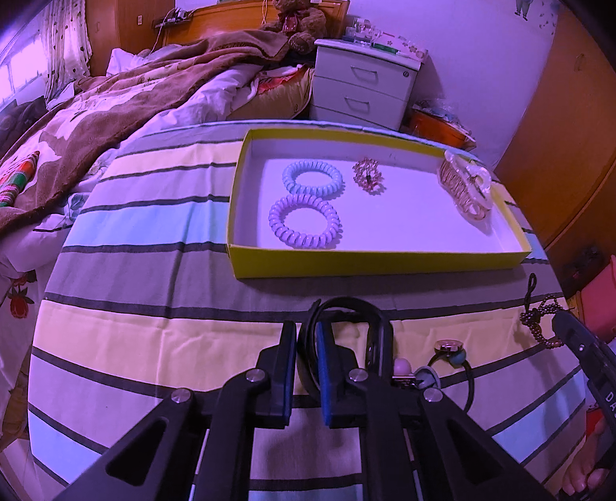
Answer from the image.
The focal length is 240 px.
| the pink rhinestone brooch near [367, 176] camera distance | 231 millimeters |
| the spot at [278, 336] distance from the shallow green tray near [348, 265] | 61 millimeters |
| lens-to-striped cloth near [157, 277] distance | 147 millimeters |
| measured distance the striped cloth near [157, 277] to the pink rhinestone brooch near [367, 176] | 206 millimeters |
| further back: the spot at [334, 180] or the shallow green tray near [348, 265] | The spot at [334, 180] |
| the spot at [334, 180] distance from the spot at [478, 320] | 174 millimeters |
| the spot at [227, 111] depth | 564 millimeters |
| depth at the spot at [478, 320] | 156 millimeters |
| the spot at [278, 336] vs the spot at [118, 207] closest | The spot at [278, 336] |
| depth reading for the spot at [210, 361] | 122 millimeters |
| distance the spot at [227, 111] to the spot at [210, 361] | 649 millimeters |
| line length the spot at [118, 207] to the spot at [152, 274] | 103 millimeters |
